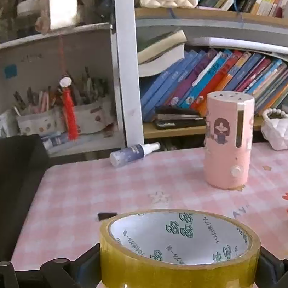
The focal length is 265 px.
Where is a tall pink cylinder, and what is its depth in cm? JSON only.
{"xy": [228, 139], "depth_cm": 42.7}
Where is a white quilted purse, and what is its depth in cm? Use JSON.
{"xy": [285, 131], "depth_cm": 60.5}
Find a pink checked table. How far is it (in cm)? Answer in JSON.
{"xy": [106, 193], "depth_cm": 47.3}
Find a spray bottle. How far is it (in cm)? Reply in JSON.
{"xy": [134, 152], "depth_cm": 56.1}
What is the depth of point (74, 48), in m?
0.696
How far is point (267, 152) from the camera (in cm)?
61.5
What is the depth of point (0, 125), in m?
0.612
